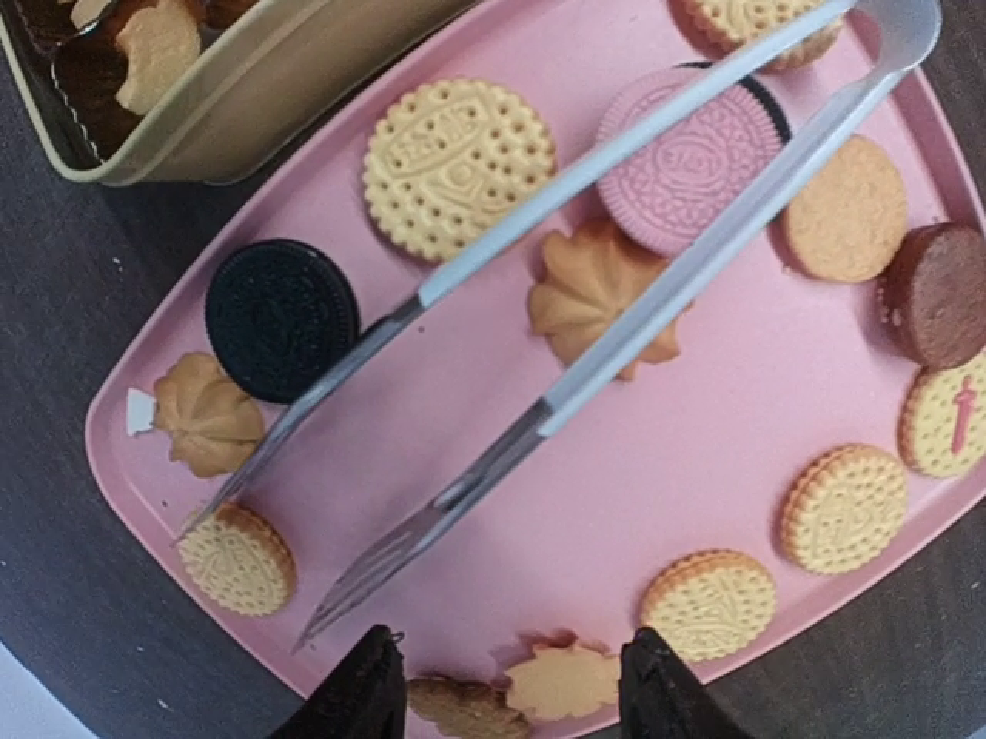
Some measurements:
Operator: Of the two sideways gaps around the black cookie seen at (282, 311), is the gap to the left border the smaller one?
Options: yes | no
Robot: yes
Operator: If a crop mistakenly cut the black cookie seen at (282, 311) out of the photo, which half was kept, left or right?
Options: right | left
Robot: right
Operator: Suppose the right side of the image were blacked out. Would the part of the pink tray seen at (680, 462) be hidden?
Options: yes | no
Robot: yes
